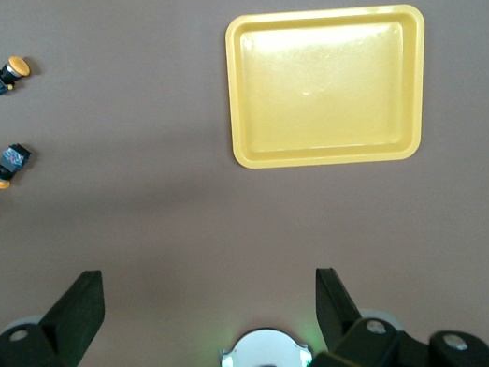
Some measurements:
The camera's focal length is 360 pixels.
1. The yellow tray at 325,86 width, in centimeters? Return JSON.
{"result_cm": 33.2}
